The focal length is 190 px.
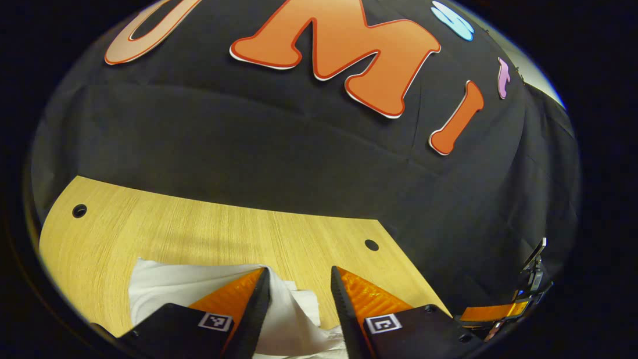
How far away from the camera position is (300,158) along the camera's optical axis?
0.403 metres

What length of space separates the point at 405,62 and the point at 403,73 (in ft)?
0.111

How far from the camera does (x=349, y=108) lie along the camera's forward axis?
36.2 cm

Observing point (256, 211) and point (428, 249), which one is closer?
point (256, 211)

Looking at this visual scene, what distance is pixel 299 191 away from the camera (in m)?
0.466

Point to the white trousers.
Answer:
[176,282]

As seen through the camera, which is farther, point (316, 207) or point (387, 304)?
point (316, 207)

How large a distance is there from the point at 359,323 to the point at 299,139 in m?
0.361

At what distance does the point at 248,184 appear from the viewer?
40.1 centimetres

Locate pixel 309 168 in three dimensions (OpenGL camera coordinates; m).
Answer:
(-0.021, 0.028, -0.429)

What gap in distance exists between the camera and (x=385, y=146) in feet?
1.501

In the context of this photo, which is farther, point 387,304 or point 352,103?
point 352,103

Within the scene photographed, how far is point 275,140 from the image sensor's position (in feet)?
1.170

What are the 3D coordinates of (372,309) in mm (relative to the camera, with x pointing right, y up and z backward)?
(30, -75, -71)

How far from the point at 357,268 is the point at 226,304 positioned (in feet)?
1.483

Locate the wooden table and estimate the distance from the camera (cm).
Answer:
(193,230), 33.3 cm

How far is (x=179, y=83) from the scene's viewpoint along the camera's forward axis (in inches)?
8.33

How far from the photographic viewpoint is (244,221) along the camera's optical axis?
425 millimetres

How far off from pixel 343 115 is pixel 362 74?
0.110 meters
